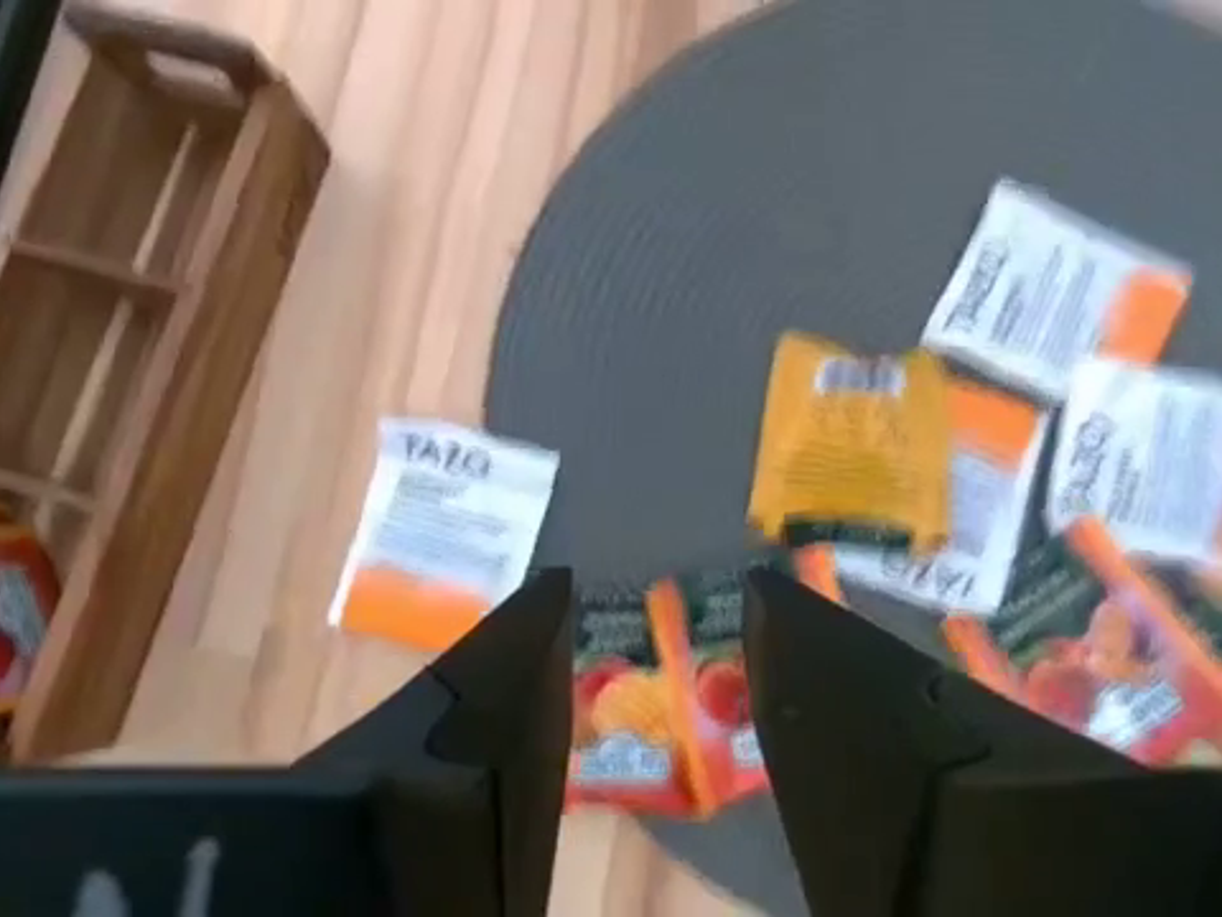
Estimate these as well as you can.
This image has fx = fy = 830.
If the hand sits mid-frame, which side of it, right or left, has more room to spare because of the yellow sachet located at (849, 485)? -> Left.
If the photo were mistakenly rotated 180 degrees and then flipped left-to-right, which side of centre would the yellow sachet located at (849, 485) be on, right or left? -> Right.
